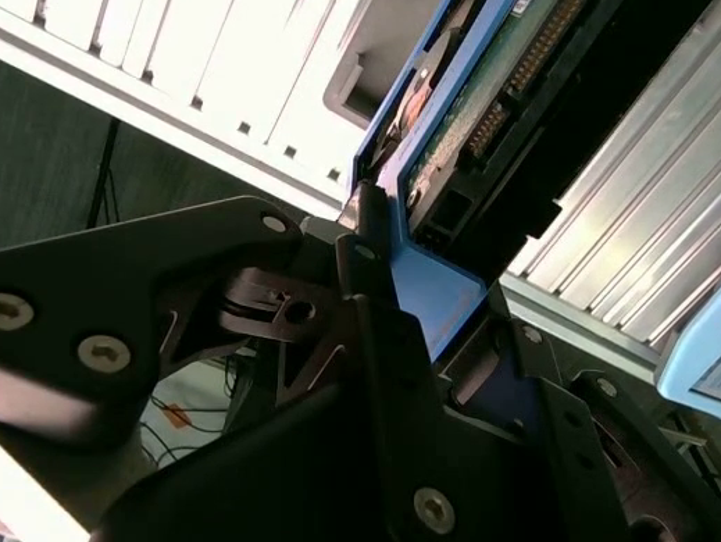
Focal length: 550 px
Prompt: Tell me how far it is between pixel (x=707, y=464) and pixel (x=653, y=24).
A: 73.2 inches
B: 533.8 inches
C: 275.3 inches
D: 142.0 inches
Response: A

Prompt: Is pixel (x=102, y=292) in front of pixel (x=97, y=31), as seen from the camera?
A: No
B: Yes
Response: B

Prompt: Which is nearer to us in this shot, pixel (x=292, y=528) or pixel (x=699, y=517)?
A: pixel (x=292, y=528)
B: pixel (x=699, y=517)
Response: A

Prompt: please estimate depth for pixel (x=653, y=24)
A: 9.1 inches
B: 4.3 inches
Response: B

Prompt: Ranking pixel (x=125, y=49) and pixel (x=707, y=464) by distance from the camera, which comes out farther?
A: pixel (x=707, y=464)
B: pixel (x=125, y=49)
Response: A

